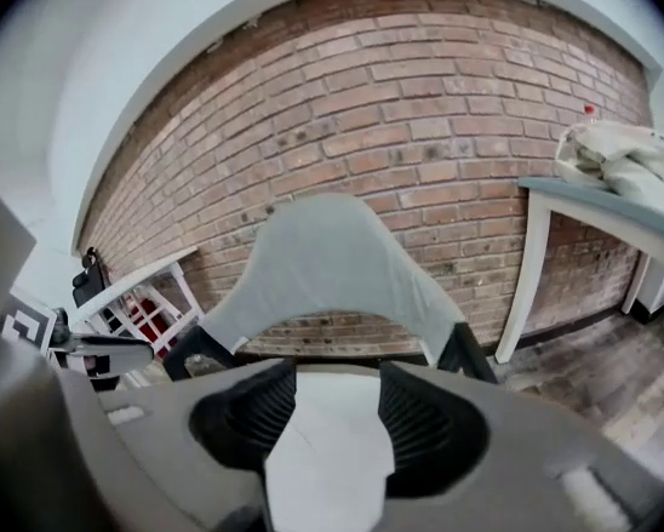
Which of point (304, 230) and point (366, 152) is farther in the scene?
point (366, 152)

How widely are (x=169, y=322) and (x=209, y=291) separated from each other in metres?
0.649

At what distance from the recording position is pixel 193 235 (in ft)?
2.235

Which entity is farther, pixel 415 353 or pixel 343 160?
pixel 415 353

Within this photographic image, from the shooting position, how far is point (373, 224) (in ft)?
1.101

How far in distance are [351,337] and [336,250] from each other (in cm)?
50.1

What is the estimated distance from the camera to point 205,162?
535 mm

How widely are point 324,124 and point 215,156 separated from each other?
0.390 metres

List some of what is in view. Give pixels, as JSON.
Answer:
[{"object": "cushion", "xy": [326, 450]}]

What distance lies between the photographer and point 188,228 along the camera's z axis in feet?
2.198

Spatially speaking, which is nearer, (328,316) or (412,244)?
(412,244)

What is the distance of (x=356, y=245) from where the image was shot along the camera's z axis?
1.178 feet

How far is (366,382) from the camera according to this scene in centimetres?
33.2

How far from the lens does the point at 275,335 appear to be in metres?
0.837

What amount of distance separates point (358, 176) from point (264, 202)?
0.306 meters

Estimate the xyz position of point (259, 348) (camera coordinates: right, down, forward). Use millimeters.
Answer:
(-399, 453, 920)

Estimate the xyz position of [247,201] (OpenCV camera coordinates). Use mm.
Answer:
(-284, -218, 573)

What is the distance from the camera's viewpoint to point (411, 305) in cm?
29.5
